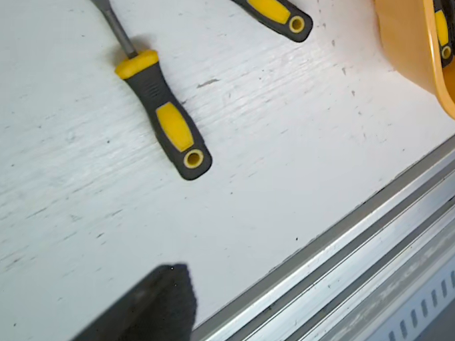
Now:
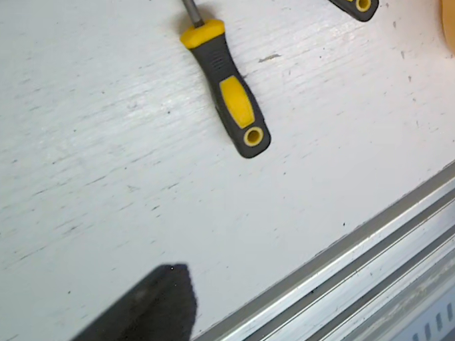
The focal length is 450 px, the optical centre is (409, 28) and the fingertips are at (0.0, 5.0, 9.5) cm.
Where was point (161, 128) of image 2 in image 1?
[101, 157]
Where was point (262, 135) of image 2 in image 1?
[202, 157]
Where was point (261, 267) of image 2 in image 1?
[213, 286]
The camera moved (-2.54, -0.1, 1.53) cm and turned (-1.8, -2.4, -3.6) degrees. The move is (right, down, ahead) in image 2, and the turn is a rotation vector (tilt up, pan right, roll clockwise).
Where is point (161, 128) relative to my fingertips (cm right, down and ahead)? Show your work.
Same point in image 1: (101, 157)
Lens distortion: small
Without the rotation = (101, 157) rotated by (1.8, 2.4, 3.6) degrees = (123, 120)
Disparity in x = 123 - 161 = -38 px
Pixels from centre = 123 - 409 = -286 px
Depth = (focal length × move right - pixels from centre × move ahead) / disparity = (450 × (-2.54) - (-286) × 1.53) / (-38) = (-1143 - (-437.58)) / (-38) = -705.42 / (-38) = 18.6 cm
Right of the camera ≈ -10.3 cm
Down from the camera ≈ 3.9 cm
Offset = (right, down, depth) - fingertips = (-10.3, 3.9, 18.6) - (0.0, 5.0, 9.5) = (-10.3, -1.1, 9.1) cm
Would the fingertips close on that exact spot? no
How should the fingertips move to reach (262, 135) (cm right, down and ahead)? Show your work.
Same point in image 1: (202, 157)
Lens distortion: small
Without the rotation = (202, 157) rotated by (1.8, 2.4, 3.6) degrees = (219, 127)
Disparity in x = 219 - 262 = -43 px
Pixels from centre = 219 - 409 = -190 px
Depth = (focal length × move right - pixels from centre × move ahead) / disparity = (450 × (-2.54) - (-190) × 1.53) / (-43) = (-1143 - (-290.7)) / (-43) = -852.3 / (-43) = 19.8 cm
Right of the camera ≈ -6.4 cm
Down from the camera ≈ 4.4 cm
Offset = (right, down, depth) - fingertips = (-6.4, 4.4, 19.8) - (0.0, 5.0, 9.5) = (-6.4, -0.6, 10.3) cm
Would the fingertips close on that exact spot? no
